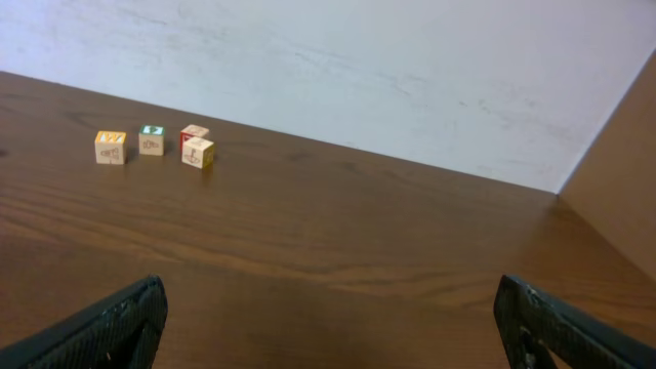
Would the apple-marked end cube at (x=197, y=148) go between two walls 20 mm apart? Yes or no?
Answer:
No.
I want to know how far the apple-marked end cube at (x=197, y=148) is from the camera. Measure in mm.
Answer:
441 mm.
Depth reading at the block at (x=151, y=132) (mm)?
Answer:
436 mm.
